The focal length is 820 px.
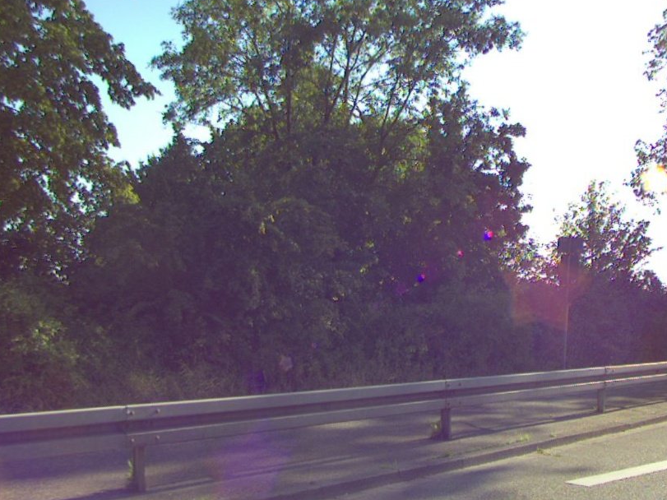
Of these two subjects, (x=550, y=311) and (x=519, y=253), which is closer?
(x=550, y=311)

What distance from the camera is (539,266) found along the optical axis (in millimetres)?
23455

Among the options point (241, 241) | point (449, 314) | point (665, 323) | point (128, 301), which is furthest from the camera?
point (665, 323)

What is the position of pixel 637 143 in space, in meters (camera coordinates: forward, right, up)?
(34.64, 12.82, 4.26)

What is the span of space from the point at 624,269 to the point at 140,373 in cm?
1472

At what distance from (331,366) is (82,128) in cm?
734

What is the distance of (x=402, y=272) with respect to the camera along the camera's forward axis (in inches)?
863

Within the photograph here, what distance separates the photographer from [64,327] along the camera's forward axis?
10.6m

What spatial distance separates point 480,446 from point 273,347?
13.8 ft

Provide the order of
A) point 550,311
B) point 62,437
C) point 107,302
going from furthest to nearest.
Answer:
point 550,311 → point 107,302 → point 62,437

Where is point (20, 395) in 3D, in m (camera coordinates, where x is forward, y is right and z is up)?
(9.29, -3.58, -1.61)

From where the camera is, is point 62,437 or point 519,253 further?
point 519,253

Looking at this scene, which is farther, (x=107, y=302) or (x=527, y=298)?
(x=527, y=298)

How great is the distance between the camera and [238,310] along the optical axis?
12.2m

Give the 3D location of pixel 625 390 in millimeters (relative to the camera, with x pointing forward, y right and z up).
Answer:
(14507, 5260, -2434)

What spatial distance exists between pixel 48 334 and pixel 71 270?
372cm

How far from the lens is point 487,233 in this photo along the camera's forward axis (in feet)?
69.9

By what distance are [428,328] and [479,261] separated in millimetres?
8634

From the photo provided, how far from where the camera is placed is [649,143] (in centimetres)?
3331

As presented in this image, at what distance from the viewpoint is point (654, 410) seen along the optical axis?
11.9 m

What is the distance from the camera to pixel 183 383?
425 inches

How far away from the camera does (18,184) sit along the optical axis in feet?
46.5

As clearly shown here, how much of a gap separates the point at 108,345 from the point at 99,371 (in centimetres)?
38
